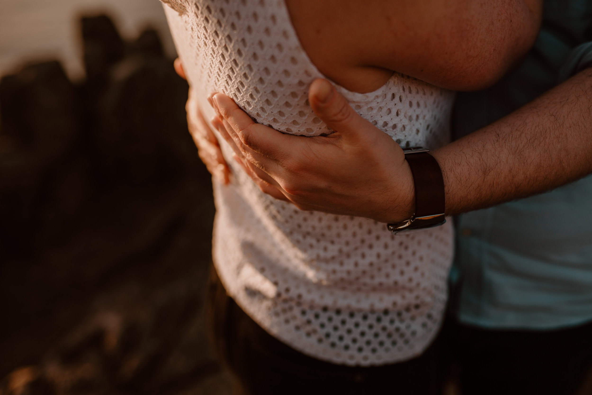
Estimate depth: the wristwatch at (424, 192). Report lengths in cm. Estimated at 36.6 cm.
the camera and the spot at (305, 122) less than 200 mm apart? nope
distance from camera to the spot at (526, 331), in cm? Roughly 52.8 cm from the viewpoint.
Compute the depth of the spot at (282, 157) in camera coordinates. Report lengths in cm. About 35.7 cm.
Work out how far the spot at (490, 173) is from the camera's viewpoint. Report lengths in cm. Looks like 37.9 cm.
